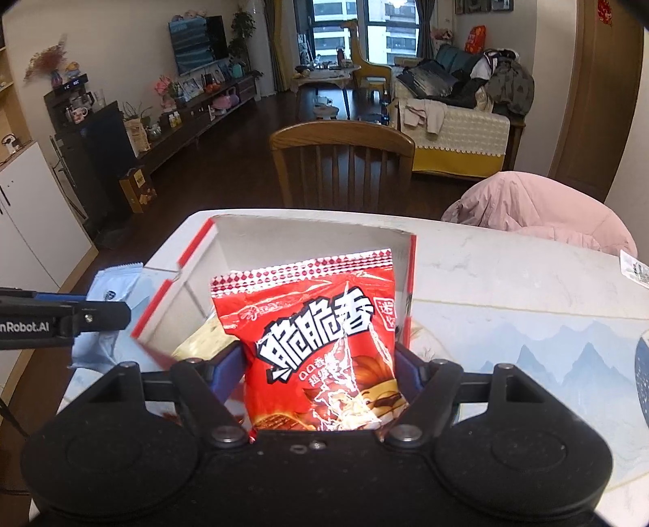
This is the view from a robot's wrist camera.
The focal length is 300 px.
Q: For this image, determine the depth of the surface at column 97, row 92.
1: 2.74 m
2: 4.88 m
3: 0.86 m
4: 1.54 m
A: 4
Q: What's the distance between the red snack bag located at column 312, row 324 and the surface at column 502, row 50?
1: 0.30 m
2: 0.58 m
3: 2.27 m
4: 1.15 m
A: 3
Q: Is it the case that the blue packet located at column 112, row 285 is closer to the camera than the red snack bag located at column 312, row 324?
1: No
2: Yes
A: 1
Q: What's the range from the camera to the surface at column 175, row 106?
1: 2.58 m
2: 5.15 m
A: 1
